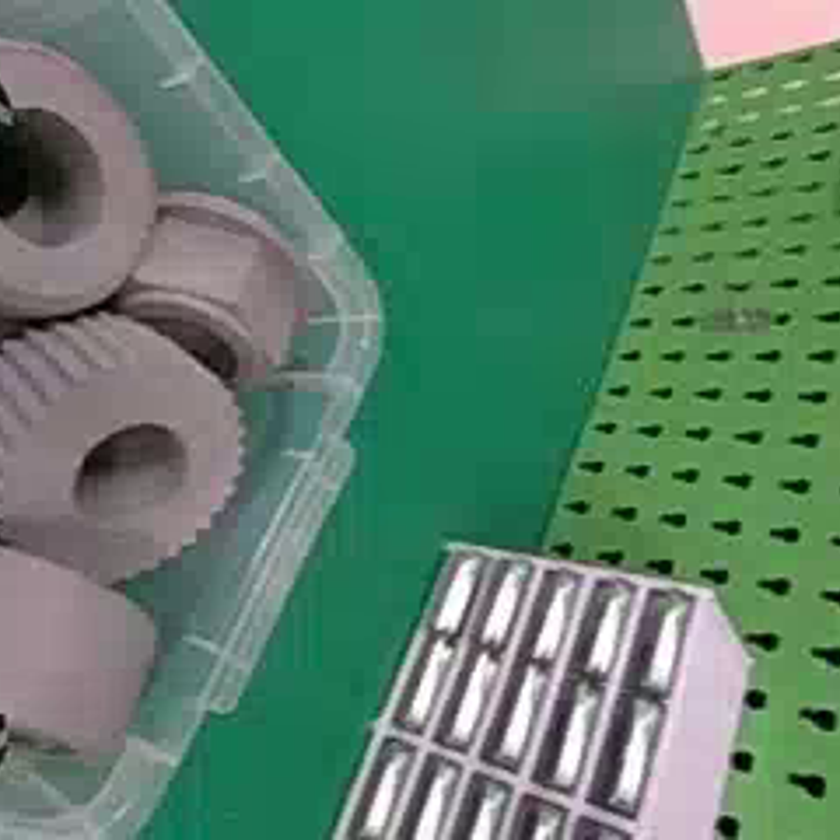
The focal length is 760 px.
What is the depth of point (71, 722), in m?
0.246
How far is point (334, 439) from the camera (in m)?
0.359
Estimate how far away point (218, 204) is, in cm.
32.6
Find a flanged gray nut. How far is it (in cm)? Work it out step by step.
Position in the image: (215, 285)
Endpoints: (145, 253), (298, 322)
Size in pixels = √((298 − 145)² + (322 − 253)²) = 168 px
Real size ≈ 7.5 cm
Distance = focal length × real size ÷ size in pixels = 760 × 7.5 ÷ 168 = 33.9 cm
